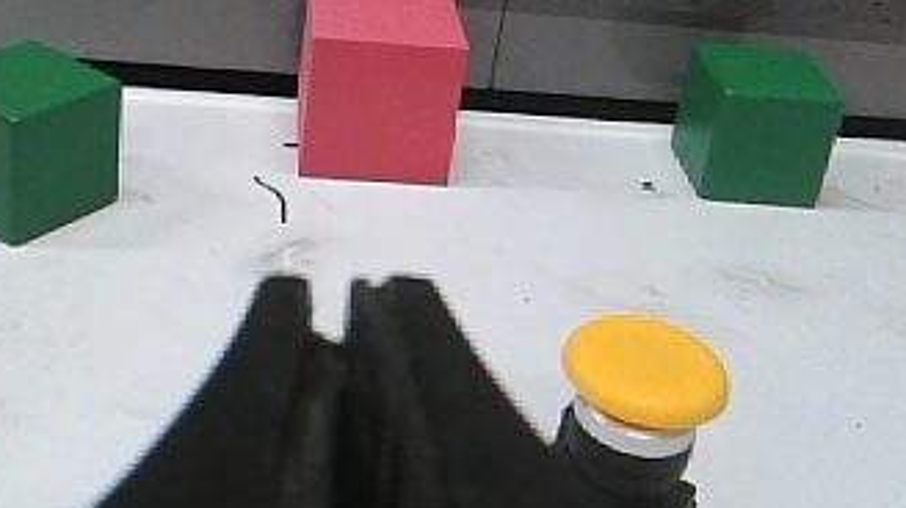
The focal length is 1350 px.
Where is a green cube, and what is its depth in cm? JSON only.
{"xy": [23, 120], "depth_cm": 44.2}
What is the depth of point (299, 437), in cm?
9.4
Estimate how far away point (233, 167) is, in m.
0.524
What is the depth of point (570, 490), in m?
0.084
